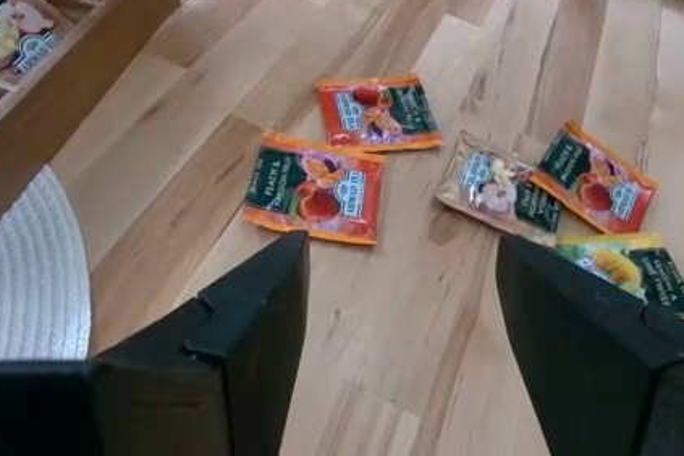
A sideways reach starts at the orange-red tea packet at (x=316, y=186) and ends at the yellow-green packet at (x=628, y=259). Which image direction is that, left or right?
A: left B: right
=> B: right
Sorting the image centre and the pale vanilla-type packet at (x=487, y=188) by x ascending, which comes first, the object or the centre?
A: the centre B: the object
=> A: the centre
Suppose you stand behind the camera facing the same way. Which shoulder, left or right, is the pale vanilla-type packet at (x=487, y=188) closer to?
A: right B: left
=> A: right
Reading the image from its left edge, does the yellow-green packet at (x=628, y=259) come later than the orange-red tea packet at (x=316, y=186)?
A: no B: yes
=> B: yes
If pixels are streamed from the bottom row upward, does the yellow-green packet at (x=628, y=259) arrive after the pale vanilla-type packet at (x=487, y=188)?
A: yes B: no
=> B: no
